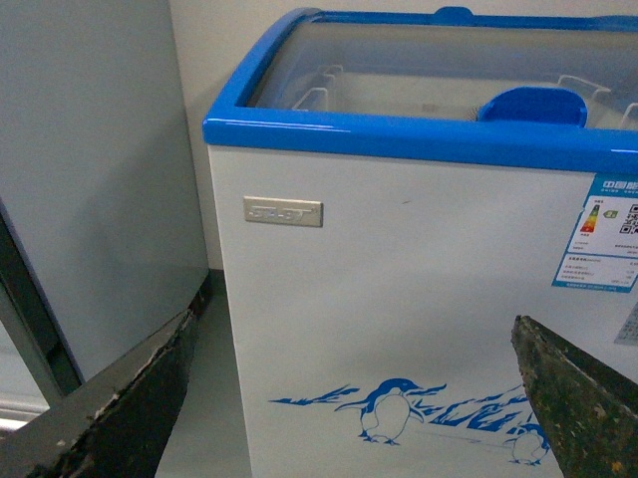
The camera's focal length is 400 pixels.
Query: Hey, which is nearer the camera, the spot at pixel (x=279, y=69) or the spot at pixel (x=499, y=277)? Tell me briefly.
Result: Looks like the spot at pixel (x=499, y=277).
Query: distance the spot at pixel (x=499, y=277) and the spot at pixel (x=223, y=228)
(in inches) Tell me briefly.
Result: 10.0 in or so.
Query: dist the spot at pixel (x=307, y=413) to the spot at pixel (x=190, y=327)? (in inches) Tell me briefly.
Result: roughly 17.5 in
